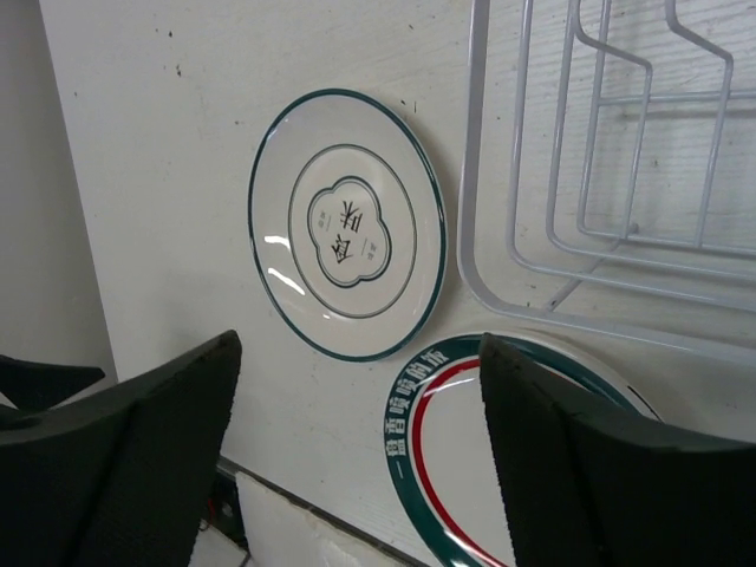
which closer to fingertip, the dish rack at pixel x=693, y=266 or the plate at pixel x=347, y=221
the dish rack
